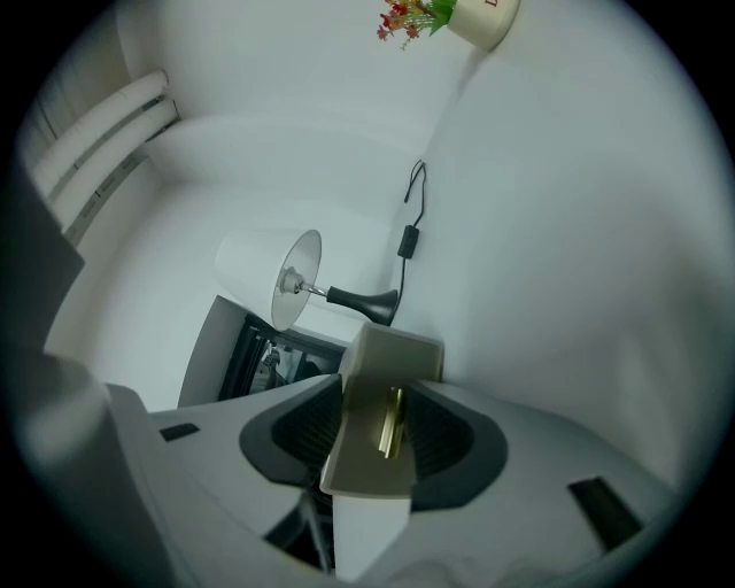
Q: What depth does the camera see the surface at (457, 333) at?
A: approx. 123 mm
Q: From where the camera stands, is the thin gold-coloured strip @ (392, 423) or the surface at (402, 219) closer?
A: the thin gold-coloured strip @ (392, 423)
Q: Range to the surface at (456, 216)?
A: approx. 176 mm
Q: How far off is the surface at (302, 329) from whoever took this picture?
A: approx. 614 mm
Q: I'm trying to figure out if the surface at (273, 179) or the surface at (408, 353) is closer to the camera. Which?
A: the surface at (408, 353)
Q: At what distance from the camera does the surface at (424, 211) appear?
A: approx. 309 mm
